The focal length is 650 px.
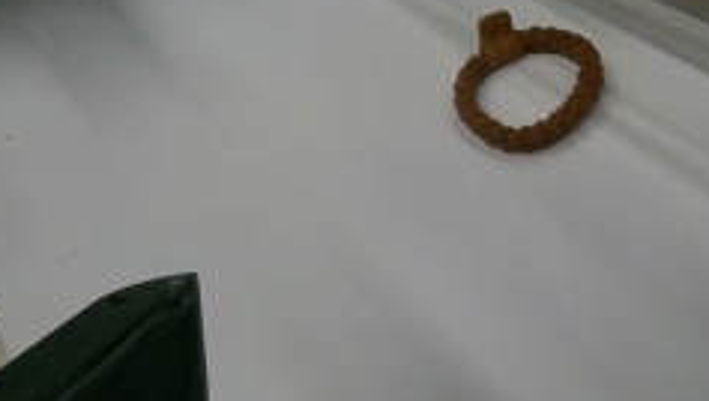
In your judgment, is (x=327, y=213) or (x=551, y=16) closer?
(x=327, y=213)

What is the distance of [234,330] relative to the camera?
0.666ft

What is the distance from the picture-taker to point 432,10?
0.873 ft

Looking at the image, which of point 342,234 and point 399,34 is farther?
point 399,34

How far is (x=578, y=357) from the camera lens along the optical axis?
16.4cm

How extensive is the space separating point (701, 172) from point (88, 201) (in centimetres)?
21.5

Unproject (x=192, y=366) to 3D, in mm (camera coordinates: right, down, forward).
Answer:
(-19, 20, 78)

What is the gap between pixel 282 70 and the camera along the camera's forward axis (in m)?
0.27

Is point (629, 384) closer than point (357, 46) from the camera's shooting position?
Yes

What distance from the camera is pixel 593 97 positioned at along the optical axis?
20.8 centimetres

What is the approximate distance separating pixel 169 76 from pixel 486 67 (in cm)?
13.6

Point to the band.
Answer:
(528,82)

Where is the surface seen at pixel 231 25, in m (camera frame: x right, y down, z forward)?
(-0.052, -0.076, 0.298)

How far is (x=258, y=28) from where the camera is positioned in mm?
292

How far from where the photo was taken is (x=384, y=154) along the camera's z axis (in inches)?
8.95

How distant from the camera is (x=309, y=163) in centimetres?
23.5

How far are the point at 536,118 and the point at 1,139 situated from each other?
22.1cm

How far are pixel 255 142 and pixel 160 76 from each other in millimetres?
67
